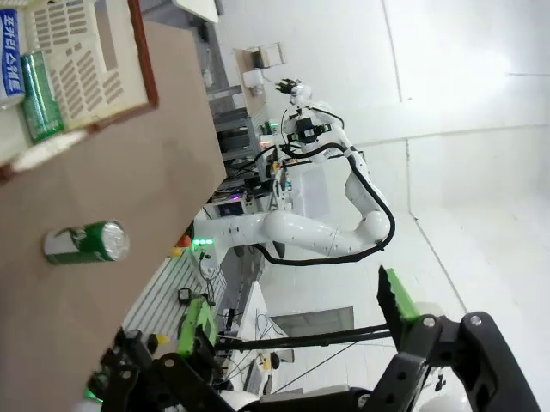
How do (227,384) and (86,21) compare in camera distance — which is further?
(227,384)

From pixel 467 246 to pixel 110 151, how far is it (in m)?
4.340

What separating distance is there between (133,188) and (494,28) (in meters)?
5.015

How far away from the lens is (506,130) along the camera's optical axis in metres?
3.812

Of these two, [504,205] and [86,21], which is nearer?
[86,21]

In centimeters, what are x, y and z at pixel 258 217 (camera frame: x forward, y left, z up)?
(111.8, 6.5, -2.2)

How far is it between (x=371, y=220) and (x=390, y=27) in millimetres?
3704

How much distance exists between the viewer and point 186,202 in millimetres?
855

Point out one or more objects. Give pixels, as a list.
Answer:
- blue can (10, 64)

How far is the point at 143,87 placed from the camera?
34.0 centimetres

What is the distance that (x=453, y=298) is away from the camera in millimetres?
3060

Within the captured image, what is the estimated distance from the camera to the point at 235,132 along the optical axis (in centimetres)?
303.2

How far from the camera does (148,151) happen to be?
0.687 metres

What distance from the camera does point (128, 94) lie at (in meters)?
0.346

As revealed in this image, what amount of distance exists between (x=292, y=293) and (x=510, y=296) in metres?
2.745

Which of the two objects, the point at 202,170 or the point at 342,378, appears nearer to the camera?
the point at 202,170

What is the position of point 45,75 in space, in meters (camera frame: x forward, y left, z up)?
(0.314, 0.318, 0.188)

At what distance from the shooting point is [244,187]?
10.378ft
